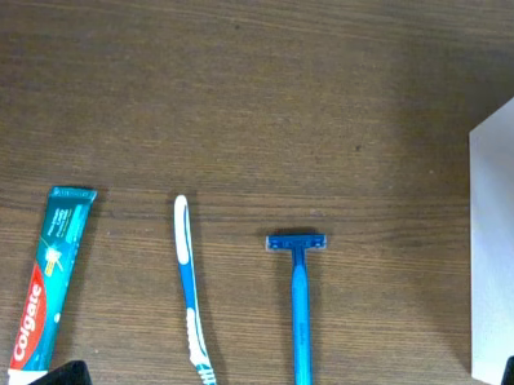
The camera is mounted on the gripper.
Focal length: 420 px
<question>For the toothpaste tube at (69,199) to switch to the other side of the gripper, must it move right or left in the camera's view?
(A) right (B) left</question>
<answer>(A) right</answer>
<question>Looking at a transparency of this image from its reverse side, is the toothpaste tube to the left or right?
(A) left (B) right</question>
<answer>(B) right</answer>
